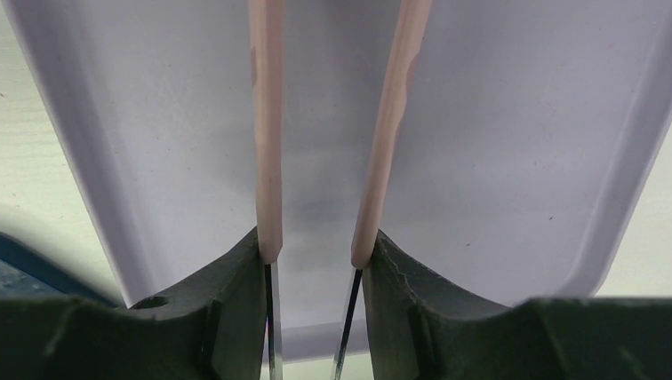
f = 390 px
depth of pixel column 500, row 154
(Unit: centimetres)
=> 16.0 centimeters
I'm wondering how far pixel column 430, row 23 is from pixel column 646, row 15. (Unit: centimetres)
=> 7.9 centimeters
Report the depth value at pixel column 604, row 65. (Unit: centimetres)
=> 14.7 centimeters
